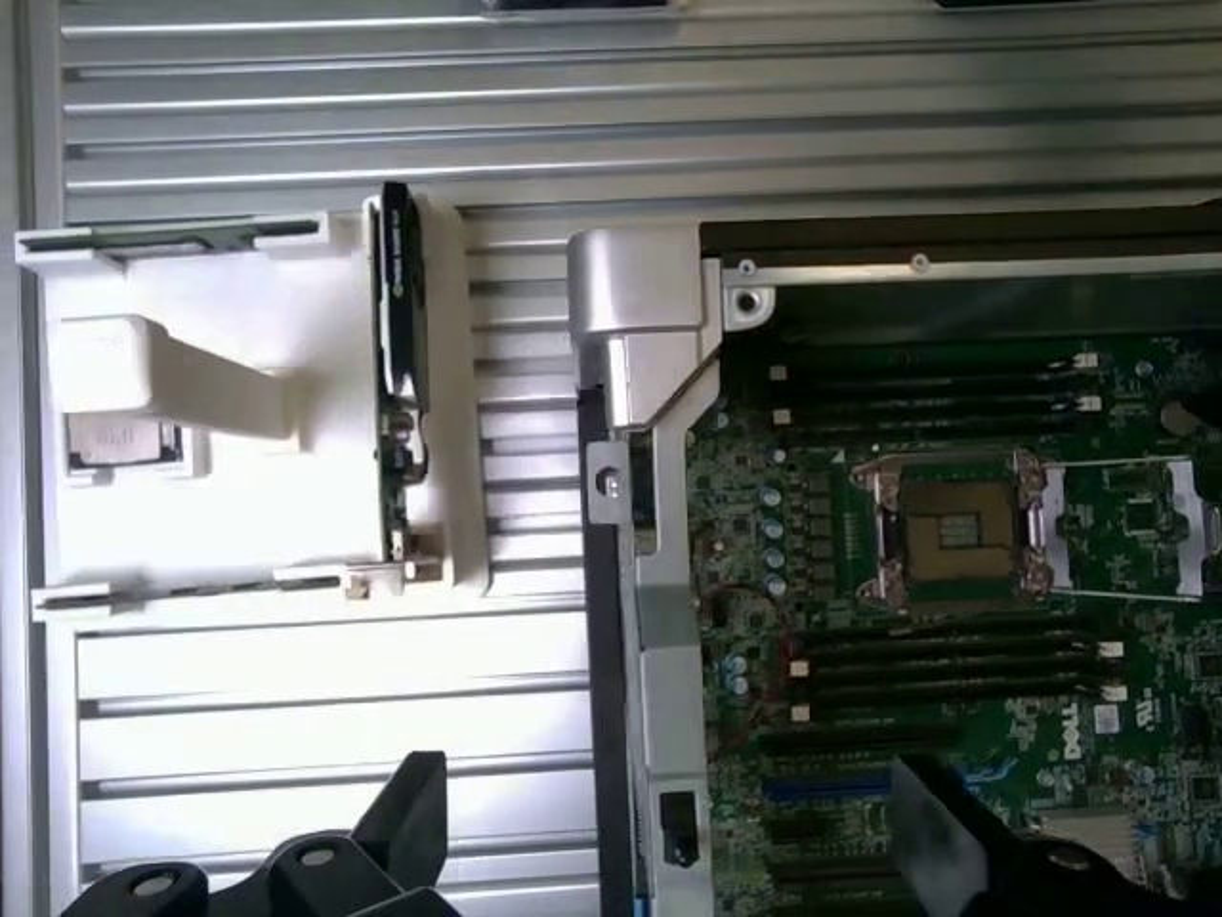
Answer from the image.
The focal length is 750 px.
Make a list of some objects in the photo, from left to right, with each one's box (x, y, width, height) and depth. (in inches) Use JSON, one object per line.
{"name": "white plastic holder", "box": [15, 199, 474, 422], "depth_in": 14.5}
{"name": "open computer chassis", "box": [569, 206, 653, 711], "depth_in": 14.3}
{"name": "green computer motherboard", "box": [687, 336, 535, 581], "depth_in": 14.3}

